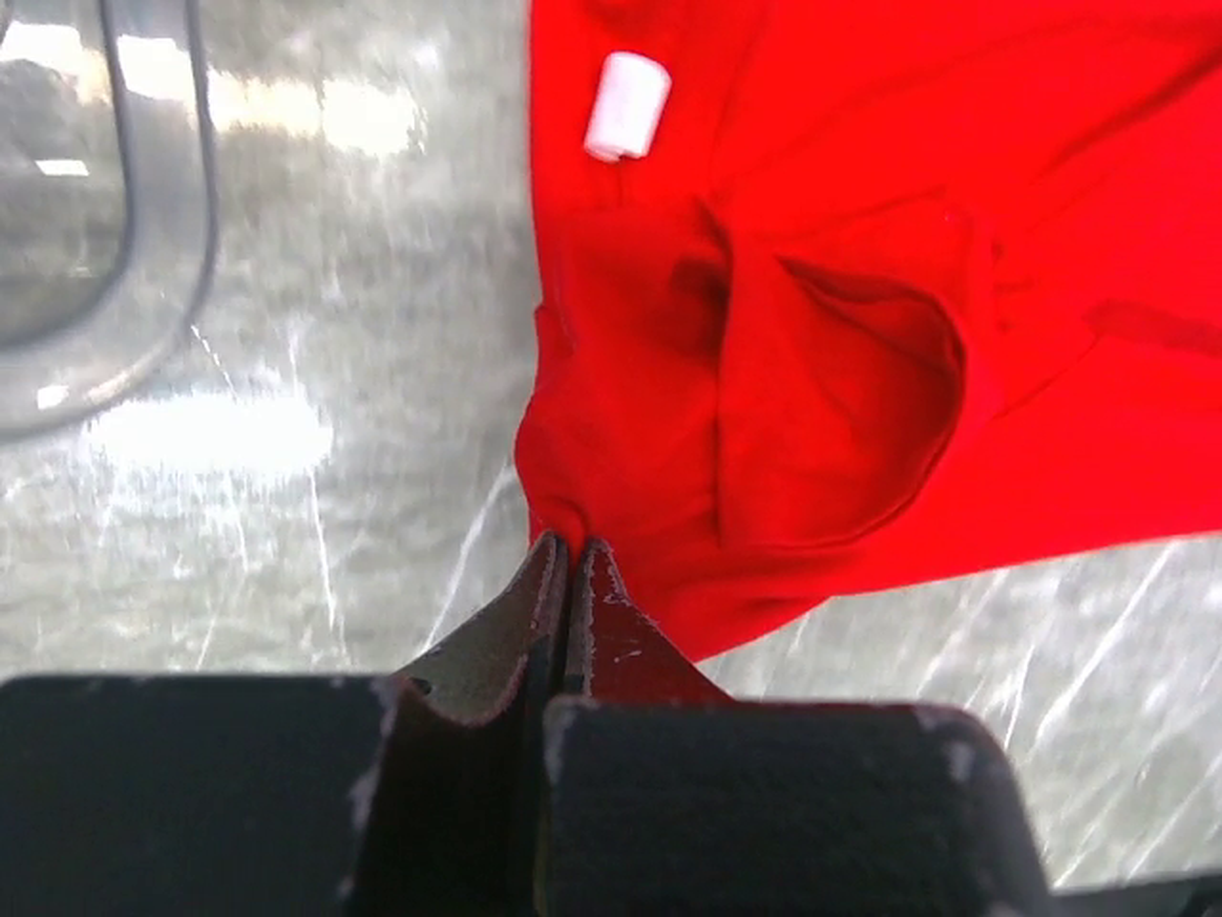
> For the log: distance between the small white neck label near (629, 106) and the cloth near (841, 325) (inches)? Format: JSON
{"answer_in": 3.6}
> Checking: how far is the small white neck label from my camera right now (inches)? Format: JSON
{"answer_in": 7.8}
> What gripper opening do I need for the small white neck label (inches)? Format: JSON
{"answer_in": 0.7}
> Distance of the cloth from the lens (inches)? Format: JSON
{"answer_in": 9.1}
